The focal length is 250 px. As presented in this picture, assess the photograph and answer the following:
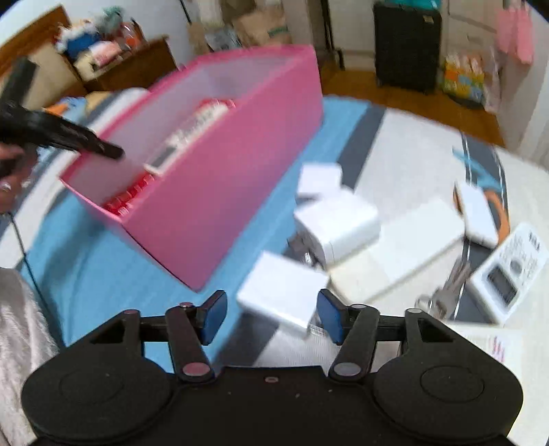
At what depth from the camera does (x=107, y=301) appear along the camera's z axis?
0.814 feet

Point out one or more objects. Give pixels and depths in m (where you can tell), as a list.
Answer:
- black suitcase (407, 45): 0.863 m
- wooden cabinet (137, 65): 0.878 m
- remote (185, 137): 0.323 m
- screen (501, 277)
- small white box (283, 292)
- pink box (220, 192): 0.202 m

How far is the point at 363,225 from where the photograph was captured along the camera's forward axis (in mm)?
184

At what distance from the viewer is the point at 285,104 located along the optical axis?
229mm

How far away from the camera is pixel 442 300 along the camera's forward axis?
0.17m

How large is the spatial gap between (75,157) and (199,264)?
0.718 feet

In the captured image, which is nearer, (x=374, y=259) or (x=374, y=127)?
(x=374, y=259)

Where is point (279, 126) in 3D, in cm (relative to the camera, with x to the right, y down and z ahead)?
(0.9, -11.0, 23.6)

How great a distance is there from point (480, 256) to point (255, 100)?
25.1cm

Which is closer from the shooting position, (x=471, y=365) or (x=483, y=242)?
(x=471, y=365)

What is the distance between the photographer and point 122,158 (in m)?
0.29

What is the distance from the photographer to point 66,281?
27.6cm

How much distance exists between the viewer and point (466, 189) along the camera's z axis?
0.699 ft

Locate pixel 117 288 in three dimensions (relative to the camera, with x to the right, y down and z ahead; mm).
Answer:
(-180, 58, 256)

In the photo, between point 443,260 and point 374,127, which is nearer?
point 443,260

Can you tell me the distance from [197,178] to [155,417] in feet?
0.52

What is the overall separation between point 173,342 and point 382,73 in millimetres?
1507

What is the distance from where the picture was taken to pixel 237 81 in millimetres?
332
